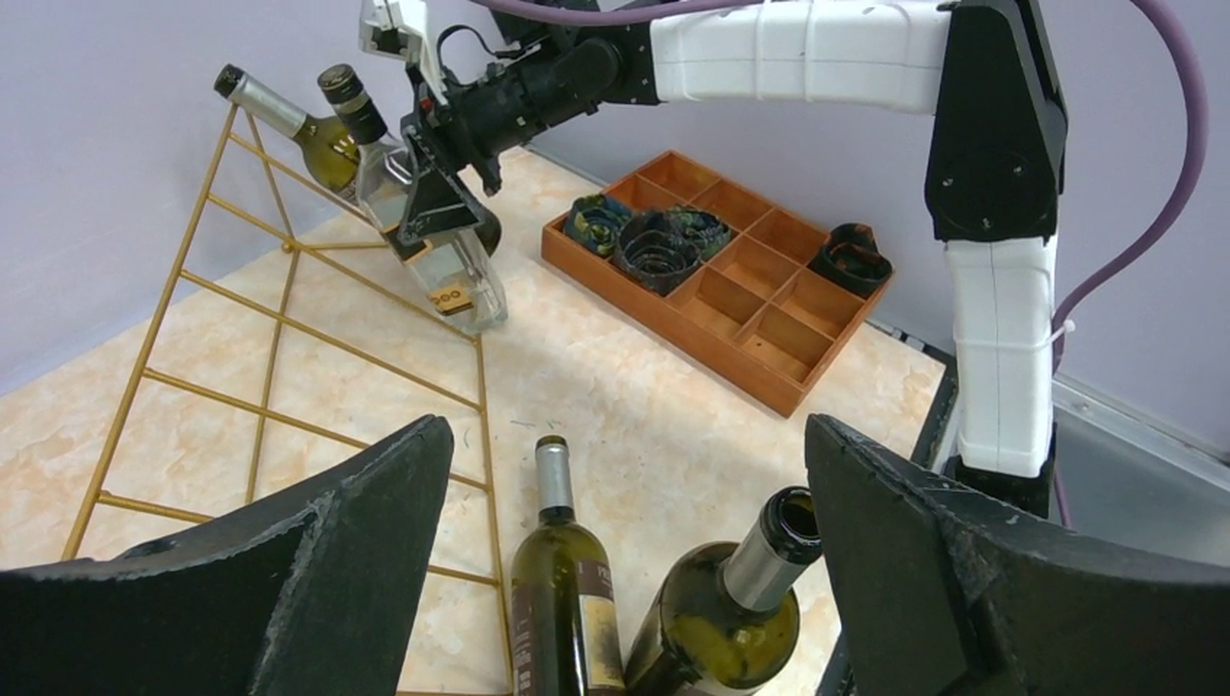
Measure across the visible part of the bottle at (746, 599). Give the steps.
Physical span ≈ 6.7 cm
Edges: (667, 577), (798, 614)
Apparent span = sqrt((798 - 667)^2 + (614 - 577)^2) = 136 px
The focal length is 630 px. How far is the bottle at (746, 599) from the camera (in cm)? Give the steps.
Distance from the camera = focal length * physical span / apparent span = 630 * 6.7 / 136 = 31.0 cm
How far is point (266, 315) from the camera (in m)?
0.65
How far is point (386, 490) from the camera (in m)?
0.11
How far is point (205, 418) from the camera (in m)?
0.56
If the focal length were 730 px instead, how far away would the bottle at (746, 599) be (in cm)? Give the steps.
Distance from the camera = focal length * physical span / apparent span = 730 * 6.7 / 136 = 36.0 cm
